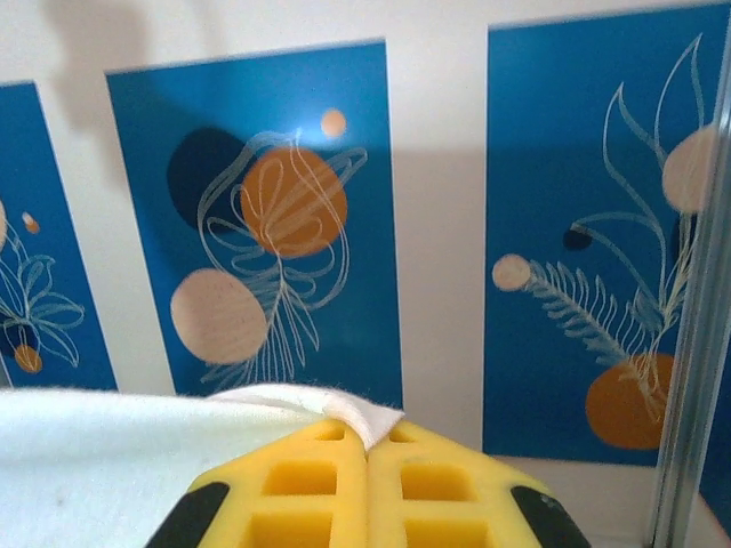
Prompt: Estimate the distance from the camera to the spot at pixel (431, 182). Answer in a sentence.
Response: It's about 598 millimeters away.

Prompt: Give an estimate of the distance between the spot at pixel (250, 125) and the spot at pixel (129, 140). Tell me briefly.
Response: Roughly 200 millimeters in a straight line.

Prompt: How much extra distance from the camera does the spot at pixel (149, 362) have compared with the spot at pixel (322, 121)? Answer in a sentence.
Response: It's 196 millimeters farther away.

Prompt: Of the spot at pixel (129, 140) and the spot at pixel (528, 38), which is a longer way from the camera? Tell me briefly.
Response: The spot at pixel (129, 140).

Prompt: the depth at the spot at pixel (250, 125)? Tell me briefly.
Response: Close to 625 millimeters.

